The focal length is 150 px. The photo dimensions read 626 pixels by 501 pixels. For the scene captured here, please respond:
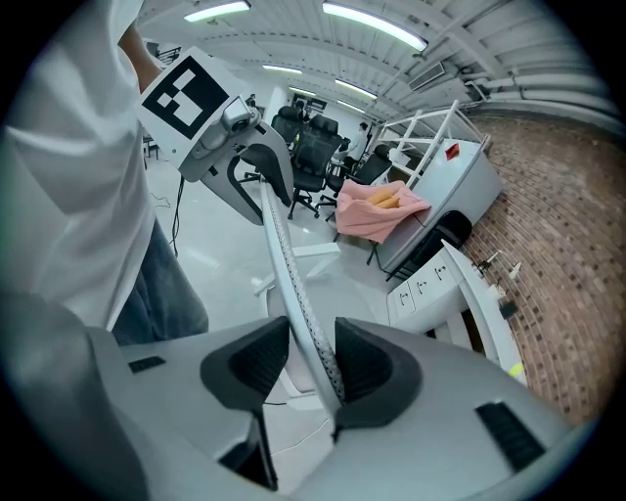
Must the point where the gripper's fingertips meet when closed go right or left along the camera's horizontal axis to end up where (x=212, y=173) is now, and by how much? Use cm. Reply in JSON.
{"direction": "left", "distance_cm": 9.9}

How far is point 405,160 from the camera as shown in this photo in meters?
2.078

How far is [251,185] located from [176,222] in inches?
44.46

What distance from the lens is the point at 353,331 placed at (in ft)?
0.271

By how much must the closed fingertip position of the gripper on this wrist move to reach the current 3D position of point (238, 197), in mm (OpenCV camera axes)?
(-78, -109, 45)

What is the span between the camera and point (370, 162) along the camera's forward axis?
5.938ft

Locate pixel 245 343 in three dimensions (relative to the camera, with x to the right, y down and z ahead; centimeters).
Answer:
(-3.3, 4.7, 6.1)

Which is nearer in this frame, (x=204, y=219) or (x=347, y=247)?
(x=204, y=219)

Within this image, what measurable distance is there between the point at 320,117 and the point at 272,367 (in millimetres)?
2048

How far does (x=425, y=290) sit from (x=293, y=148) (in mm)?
2012

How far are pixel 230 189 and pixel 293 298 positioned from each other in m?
0.132

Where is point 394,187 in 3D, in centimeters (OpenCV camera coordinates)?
(90.0, -66.1, 146.6)

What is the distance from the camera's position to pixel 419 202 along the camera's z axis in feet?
3.693

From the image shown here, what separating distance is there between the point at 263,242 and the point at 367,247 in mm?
1224

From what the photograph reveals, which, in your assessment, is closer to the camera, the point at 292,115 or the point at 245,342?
the point at 245,342

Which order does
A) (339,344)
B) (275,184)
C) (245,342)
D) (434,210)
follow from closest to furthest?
(245,342) < (339,344) < (275,184) < (434,210)

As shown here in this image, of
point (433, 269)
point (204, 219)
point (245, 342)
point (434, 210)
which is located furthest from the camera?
point (204, 219)

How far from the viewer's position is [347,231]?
53.14 inches

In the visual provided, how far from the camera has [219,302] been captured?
81.9cm

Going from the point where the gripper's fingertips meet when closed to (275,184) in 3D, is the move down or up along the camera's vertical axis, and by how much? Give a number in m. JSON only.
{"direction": "up", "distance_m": 0.137}

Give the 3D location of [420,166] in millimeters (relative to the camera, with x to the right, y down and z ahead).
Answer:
(1142, -859, 1276)

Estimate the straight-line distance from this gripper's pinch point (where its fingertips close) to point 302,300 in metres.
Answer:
0.012

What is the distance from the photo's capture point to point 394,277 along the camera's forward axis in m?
1.558

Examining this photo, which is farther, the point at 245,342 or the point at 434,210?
the point at 434,210

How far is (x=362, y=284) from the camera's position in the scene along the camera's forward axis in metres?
1.337

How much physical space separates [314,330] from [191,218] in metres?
1.603

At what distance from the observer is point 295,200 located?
172.7 centimetres
